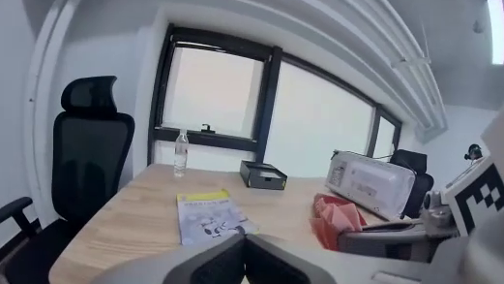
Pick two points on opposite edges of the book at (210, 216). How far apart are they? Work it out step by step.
True size ≈ 18.2 cm
Opposite edges: (178, 220), (241, 213)
Apparent size = sqrt((241 - 178)^2 + (220 - 213)^2) = 63 px
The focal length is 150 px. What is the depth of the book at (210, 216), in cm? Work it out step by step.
Depth = focal length * true size / apparent size = 150 * 18.2 / 63 = 43.3 cm
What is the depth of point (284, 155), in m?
1.404
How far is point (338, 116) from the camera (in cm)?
148.9
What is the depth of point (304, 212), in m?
0.529
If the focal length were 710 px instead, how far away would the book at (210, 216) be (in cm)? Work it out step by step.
Depth = focal length * true size / apparent size = 710 * 18.2 / 63 = 205.1 cm
